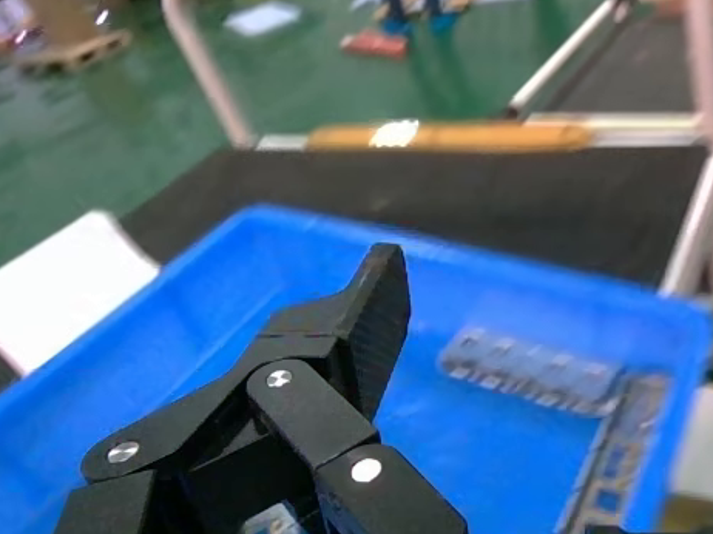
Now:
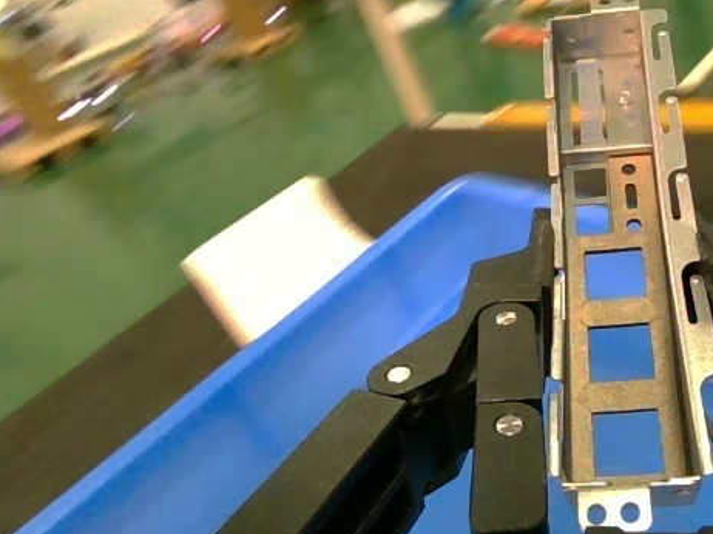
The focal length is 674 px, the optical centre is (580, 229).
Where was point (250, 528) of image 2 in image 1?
on the gripper
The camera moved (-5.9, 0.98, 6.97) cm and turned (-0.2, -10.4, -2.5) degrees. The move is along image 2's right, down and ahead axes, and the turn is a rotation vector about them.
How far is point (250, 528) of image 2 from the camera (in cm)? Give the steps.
In image 1: it moves with the camera, so can't triangulate
Depth by eye ≈ 7.8 cm
